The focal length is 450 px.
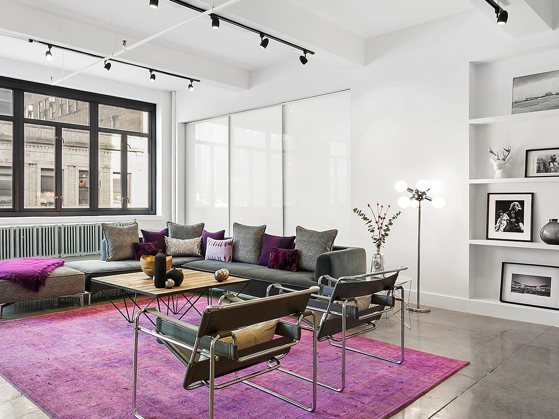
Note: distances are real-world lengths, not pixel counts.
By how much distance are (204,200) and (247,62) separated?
2.63m

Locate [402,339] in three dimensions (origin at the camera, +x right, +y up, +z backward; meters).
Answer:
(0.90, -0.96, -3.32)

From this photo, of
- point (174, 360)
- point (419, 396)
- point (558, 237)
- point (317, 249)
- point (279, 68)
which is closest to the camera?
point (419, 396)

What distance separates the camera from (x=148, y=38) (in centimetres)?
476

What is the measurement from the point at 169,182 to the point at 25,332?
469 cm

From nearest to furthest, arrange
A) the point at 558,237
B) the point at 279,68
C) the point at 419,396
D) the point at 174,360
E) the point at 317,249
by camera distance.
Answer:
the point at 419,396 < the point at 174,360 < the point at 558,237 < the point at 317,249 < the point at 279,68

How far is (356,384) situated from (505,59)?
3.82 metres

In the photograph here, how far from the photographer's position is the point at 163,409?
2615 mm

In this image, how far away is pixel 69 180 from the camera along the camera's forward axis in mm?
7453

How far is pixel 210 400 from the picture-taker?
209 cm

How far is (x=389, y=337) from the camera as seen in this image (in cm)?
405

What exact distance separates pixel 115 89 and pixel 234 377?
6156 millimetres

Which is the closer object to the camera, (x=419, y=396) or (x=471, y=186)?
(x=419, y=396)

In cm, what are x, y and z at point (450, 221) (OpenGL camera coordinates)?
(193, -14, -506)

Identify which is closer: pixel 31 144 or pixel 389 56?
pixel 389 56

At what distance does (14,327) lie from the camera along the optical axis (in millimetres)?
4305

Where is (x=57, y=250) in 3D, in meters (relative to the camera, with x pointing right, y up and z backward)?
(-3.42, -0.64, -6.96)

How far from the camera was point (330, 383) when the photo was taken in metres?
2.99

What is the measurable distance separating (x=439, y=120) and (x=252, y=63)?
3.05 m

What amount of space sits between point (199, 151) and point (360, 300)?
18.6ft

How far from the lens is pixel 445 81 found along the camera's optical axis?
5.07m

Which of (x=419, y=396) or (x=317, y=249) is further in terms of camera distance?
(x=317, y=249)

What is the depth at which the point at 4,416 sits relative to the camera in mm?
2512
